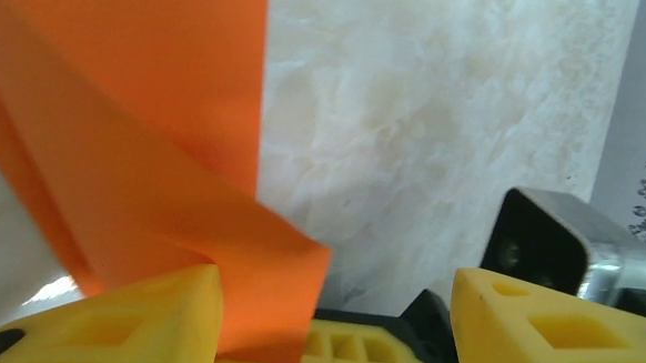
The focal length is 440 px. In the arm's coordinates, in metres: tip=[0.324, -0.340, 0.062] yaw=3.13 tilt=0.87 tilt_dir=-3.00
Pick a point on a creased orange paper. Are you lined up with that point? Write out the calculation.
Creased orange paper: pixel (125, 41)
Spot straight below the gripper: (300, 265)
Offset right in the image ~ -0.018 m
Offset up in the image ~ 0.050 m
Image right, in the arm's axes = (cos(yaw), sin(yaw)) = (cos(3.13), sin(3.13)) = (-1.000, 0.012)
Image up, in the arm's axes = (-sin(yaw), cos(yaw)) = (-0.012, -1.000)
Move = offset right * image right + offset up * image up = -0.018 * (-1.000, 0.012) + 0.050 * (-0.012, -1.000) = (0.017, -0.050) m
Goal = tip + move = (0.324, -0.340) + (0.017, -0.050) = (0.341, -0.390) m
Length of the move = sqrt(0.017**2 + (-0.050)**2) = 0.053 m
Lined up (within 0.02 m)? 0.053 >= 0.02, so no
